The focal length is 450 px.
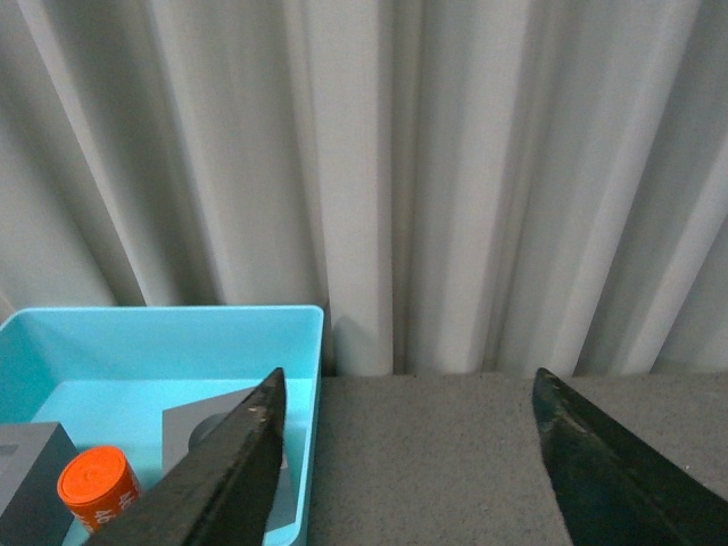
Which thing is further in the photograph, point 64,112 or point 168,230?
point 168,230

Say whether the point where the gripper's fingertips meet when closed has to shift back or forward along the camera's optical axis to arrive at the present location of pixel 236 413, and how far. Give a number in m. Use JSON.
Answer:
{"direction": "back", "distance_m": 0.019}

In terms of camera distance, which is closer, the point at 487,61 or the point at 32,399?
the point at 487,61

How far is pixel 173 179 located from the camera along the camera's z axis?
1.454 ft

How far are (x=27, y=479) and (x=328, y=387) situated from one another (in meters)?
0.28

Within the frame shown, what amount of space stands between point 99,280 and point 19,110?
6.59 inches

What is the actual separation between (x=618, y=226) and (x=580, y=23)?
0.585 ft

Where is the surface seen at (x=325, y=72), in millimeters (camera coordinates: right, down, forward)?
(-29, -156, 340)

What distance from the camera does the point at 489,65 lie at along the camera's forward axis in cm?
34.6

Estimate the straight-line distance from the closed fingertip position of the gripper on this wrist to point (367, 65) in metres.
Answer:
0.29

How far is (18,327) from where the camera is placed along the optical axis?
18.20 inches

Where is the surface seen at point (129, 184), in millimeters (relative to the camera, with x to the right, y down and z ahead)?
(-212, -84, 405)

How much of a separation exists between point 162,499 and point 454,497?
38.8 cm

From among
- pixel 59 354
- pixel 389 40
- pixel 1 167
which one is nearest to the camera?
pixel 389 40

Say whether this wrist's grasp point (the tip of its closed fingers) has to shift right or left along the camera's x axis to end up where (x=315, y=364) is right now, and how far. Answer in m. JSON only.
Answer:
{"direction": "left", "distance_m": 0.051}

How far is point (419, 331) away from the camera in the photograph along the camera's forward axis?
53.6 cm

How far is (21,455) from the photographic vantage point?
346 millimetres

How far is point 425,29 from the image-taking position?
0.37 metres

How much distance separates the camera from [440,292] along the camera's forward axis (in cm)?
48.7

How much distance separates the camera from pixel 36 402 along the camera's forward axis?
0.48m

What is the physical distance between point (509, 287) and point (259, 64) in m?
0.33

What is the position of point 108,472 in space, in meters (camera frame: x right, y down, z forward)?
(-0.188, 0.142, 0.329)

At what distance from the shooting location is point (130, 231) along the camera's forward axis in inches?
16.53

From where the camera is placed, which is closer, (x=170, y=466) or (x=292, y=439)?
(x=170, y=466)

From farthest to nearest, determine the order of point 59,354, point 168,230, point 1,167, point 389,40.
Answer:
point 59,354
point 168,230
point 1,167
point 389,40

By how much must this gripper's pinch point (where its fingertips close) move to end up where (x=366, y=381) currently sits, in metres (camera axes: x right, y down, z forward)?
(-0.005, 0.095, 0.415)

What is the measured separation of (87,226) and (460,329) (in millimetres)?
398
